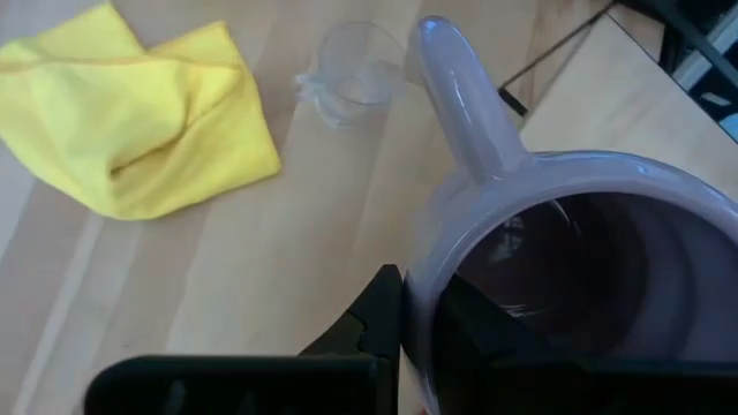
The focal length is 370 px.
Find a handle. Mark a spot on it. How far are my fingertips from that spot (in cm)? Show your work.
Where the fingertips would meet: pixel (407, 276), depth ~ 11.0 cm
Handle: pixel (482, 137), depth ~ 9.3 cm
Forward = object depth - fingertip depth = 9.3 - 11.0 = -1.7 cm
Right of the fingertips ~ 1.7 cm
Down from the fingertips ~ -3.7 cm
Total distance = sqrt(forward**2 + right**2 + down**2) = sqrt((-1.7)**2 + 1.7**2 + (-3.7)**2) = 4.4 cm
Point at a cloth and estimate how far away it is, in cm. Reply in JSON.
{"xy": [134, 126], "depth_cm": 30.8}
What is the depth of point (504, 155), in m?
0.091
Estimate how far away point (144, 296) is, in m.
0.330
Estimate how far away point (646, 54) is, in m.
0.294
